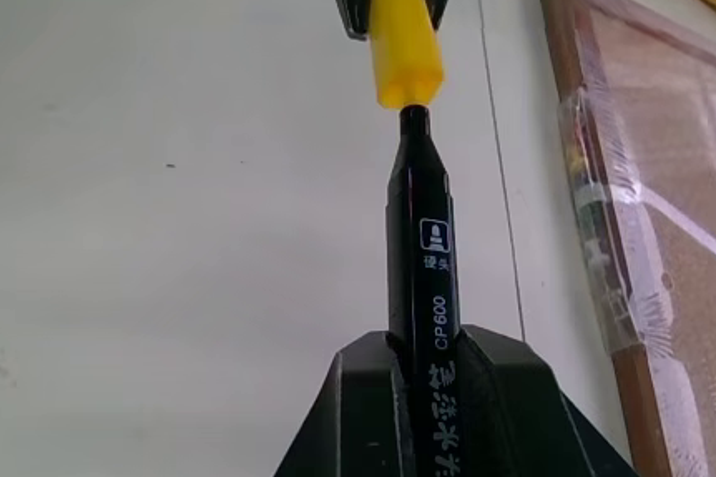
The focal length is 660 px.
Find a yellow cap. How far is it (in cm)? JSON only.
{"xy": [407, 62], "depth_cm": 11.3}
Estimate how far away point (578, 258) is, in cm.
29.8
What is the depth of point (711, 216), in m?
0.342
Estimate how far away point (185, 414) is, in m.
0.184
